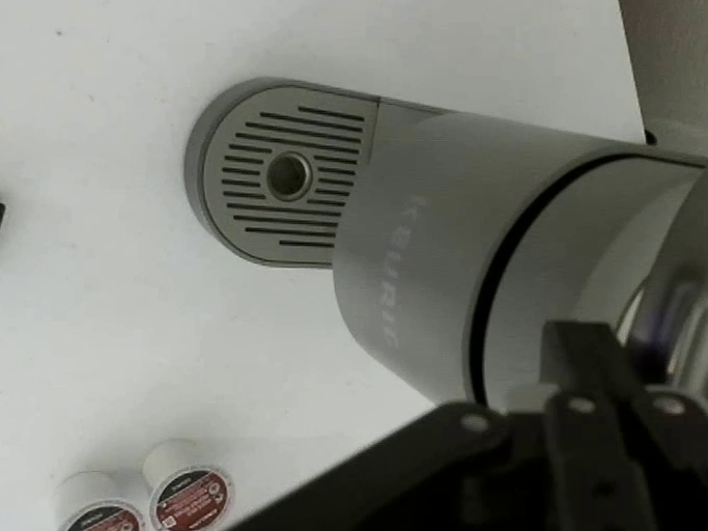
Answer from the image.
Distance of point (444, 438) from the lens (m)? 0.114
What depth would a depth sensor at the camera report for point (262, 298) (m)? 0.497
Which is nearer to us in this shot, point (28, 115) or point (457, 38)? point (28, 115)
